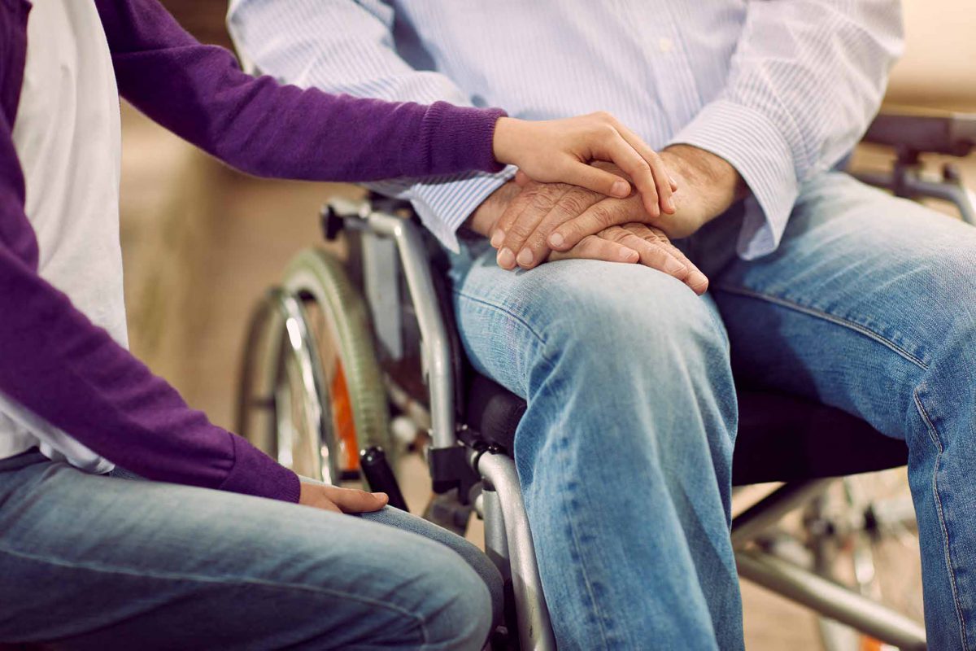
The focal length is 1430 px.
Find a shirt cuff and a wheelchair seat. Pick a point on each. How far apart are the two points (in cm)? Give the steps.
Shirt cuff: at (752, 166), depth: about 116.1 cm
Wheelchair seat: at (757, 441), depth: about 109.3 cm
Gap in the image plane: about 21.9 cm
Depth gap = 116.1 - 109.3 = 6.8 cm
Distance = sqrt(gap in the image plane^2 + depth gap^2) = sqrt(21.9^2 + 6.8^2) = 22.9 cm
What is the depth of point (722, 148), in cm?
115.7
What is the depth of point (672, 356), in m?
0.959
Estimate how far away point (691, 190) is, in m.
1.138
